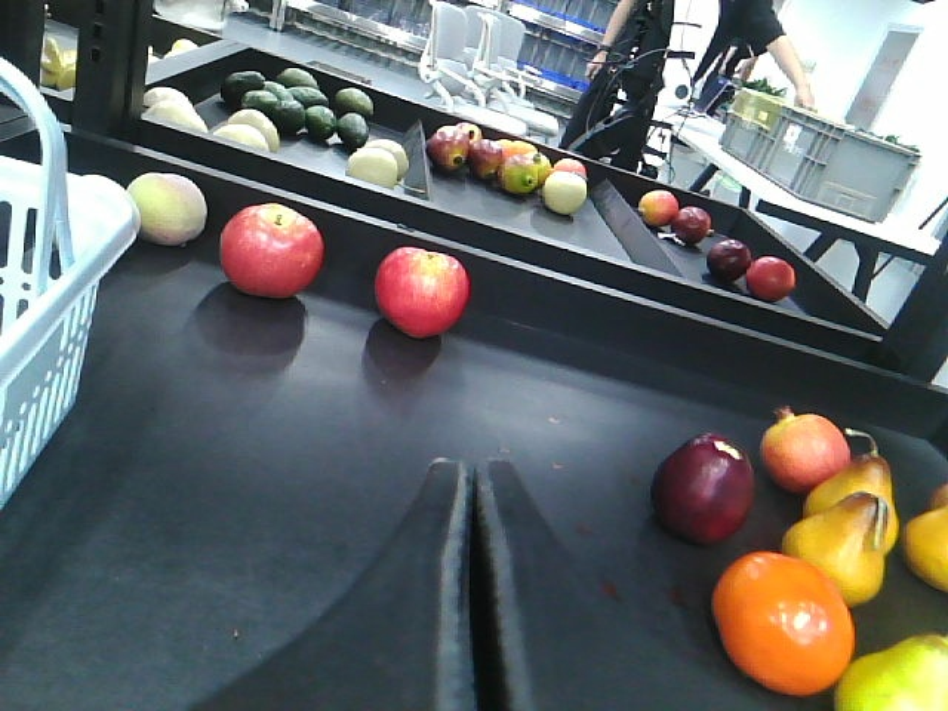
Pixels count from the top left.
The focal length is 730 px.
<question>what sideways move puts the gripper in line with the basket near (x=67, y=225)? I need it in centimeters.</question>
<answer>Left 20 centimeters</answer>
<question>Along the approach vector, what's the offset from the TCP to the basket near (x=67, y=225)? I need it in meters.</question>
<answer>Approximately 0.26 meters</answer>
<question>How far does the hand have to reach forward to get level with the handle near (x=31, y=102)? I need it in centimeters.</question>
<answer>Approximately 23 centimeters</answer>
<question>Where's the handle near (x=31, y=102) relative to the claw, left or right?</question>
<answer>Left</answer>
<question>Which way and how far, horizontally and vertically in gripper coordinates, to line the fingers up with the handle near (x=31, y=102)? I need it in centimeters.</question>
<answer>Left 18 centimeters and up 5 centimeters</answer>
